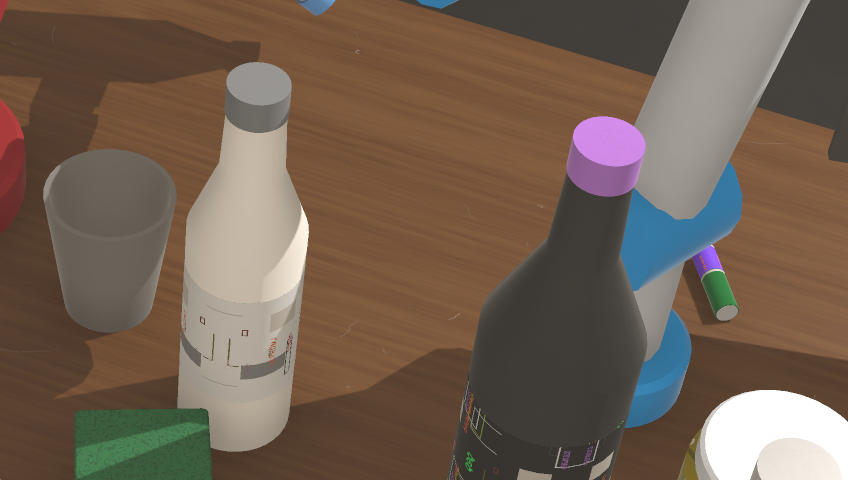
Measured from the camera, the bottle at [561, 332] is 35.1 inches away.
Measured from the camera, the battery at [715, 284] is 47.5 inches away.
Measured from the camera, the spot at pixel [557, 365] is 35.4 inches away.
